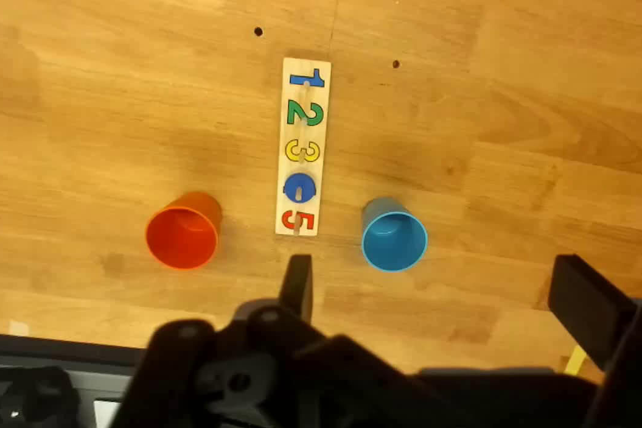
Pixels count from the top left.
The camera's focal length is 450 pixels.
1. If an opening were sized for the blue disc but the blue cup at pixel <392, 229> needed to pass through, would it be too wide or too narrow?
Too narrow.
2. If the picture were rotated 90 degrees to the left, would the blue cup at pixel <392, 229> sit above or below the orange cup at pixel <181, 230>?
Above.
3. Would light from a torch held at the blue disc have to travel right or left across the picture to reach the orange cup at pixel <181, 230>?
Left.
